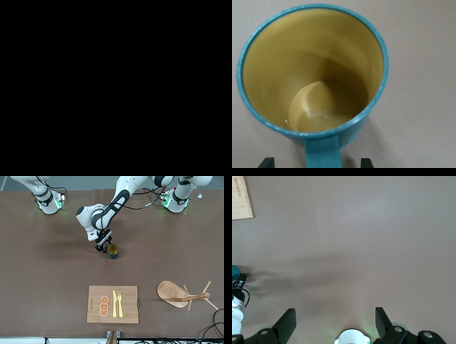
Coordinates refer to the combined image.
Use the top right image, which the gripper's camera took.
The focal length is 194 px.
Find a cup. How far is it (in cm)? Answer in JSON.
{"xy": [312, 73], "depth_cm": 18.6}
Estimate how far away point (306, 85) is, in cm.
20.0
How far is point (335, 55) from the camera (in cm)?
16.0
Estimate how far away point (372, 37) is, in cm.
11.0
